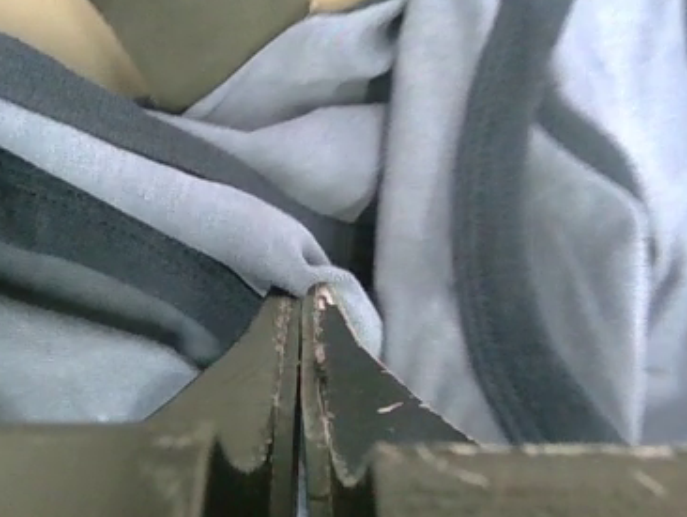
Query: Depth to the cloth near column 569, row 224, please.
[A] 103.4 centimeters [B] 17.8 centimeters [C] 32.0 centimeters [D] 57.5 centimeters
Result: B
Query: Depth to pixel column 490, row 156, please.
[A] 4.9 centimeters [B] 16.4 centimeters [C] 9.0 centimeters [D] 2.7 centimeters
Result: B
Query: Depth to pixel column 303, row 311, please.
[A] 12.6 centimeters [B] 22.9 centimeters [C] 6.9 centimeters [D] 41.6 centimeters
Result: A
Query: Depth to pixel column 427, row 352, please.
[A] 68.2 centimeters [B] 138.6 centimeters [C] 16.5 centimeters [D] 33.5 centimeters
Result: C
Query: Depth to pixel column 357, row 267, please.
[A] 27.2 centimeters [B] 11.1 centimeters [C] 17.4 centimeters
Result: C
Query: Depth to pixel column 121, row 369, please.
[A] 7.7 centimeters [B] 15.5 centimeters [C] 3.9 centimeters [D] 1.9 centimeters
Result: B
